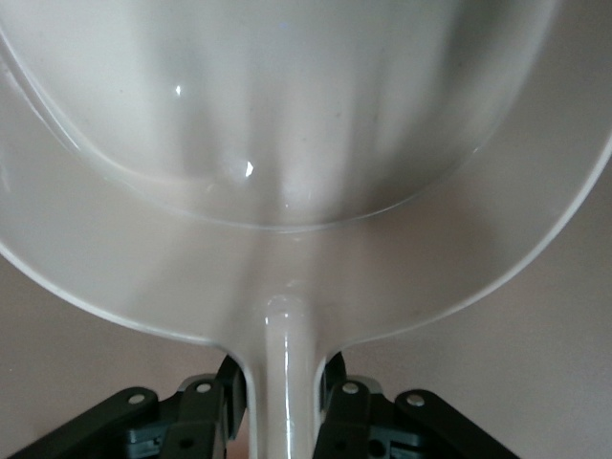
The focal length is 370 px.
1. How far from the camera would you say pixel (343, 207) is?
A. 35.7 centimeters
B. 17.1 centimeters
B. 17.1 centimeters
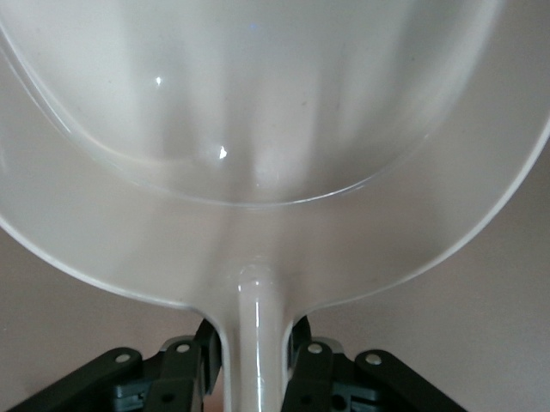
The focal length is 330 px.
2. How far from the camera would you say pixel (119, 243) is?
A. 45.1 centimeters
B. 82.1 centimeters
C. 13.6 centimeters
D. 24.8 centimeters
C. 13.6 centimeters
